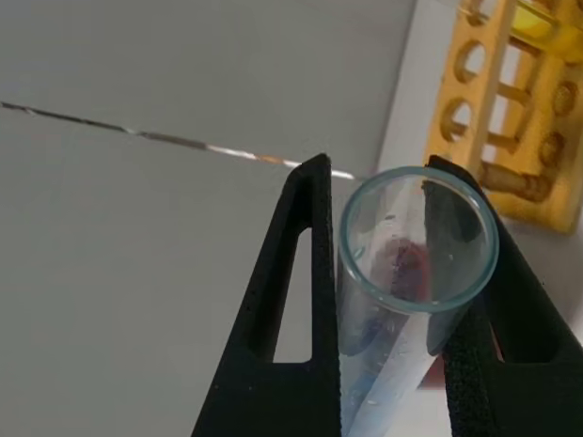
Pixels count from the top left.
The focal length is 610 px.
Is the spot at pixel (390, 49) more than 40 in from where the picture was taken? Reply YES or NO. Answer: NO
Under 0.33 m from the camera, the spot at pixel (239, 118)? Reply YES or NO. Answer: NO
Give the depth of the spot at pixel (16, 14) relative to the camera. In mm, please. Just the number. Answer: 392
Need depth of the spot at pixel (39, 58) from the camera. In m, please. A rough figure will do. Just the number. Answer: 0.40
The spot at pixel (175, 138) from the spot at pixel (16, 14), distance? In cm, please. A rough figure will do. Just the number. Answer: 13
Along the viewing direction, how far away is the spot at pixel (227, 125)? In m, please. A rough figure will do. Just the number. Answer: 0.46
